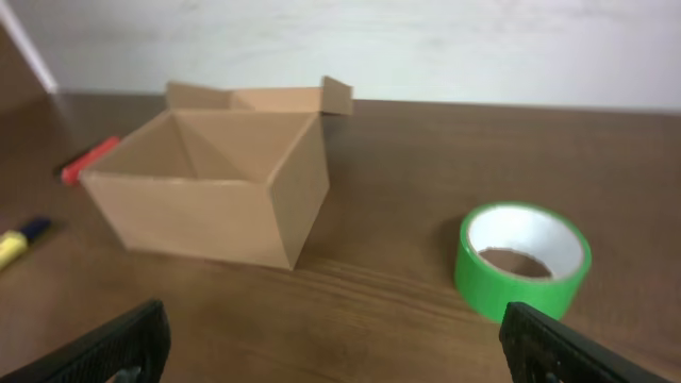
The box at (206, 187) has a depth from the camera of 281 mm.
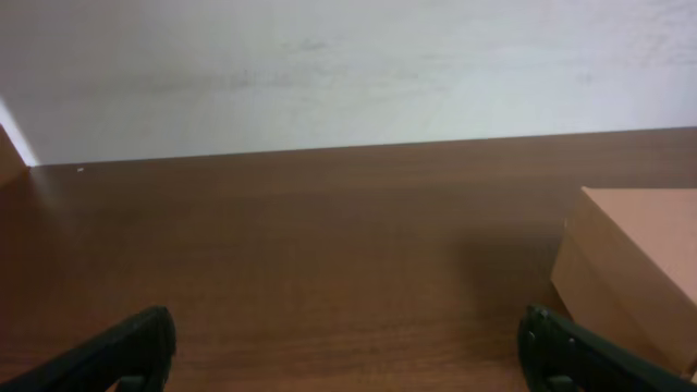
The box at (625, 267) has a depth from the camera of 235 mm.
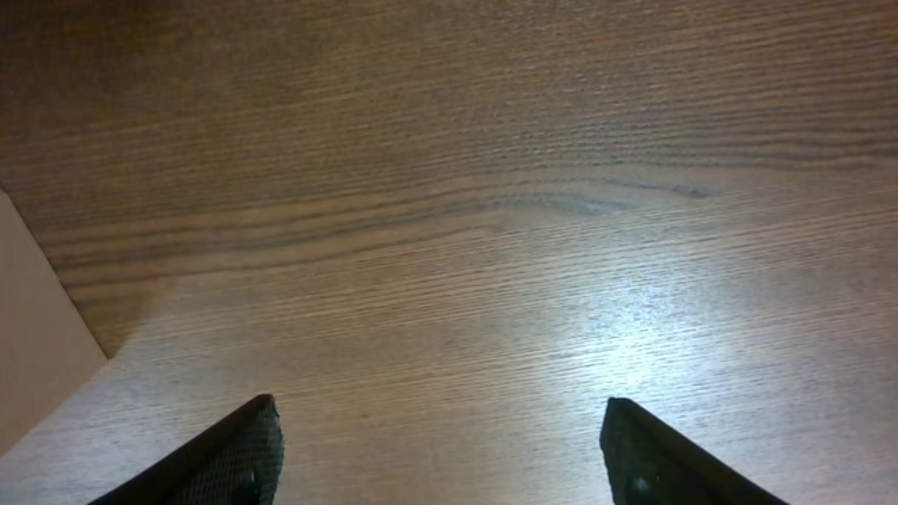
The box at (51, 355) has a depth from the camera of 199 mm.
